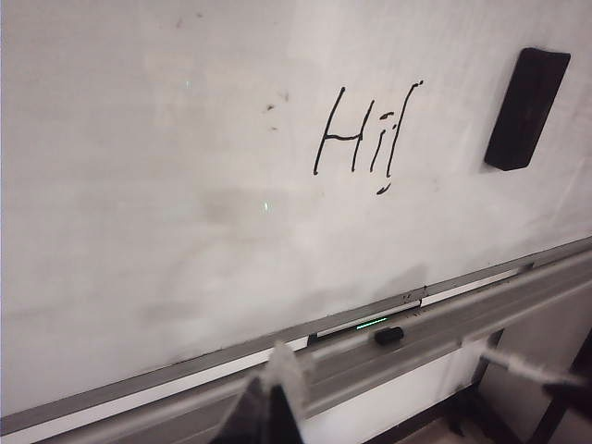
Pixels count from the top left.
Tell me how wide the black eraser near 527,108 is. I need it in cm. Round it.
5 centimeters

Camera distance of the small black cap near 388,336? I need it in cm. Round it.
50 centimeters

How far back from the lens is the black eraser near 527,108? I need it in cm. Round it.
44 centimeters

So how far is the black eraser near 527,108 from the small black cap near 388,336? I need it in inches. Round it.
12 inches

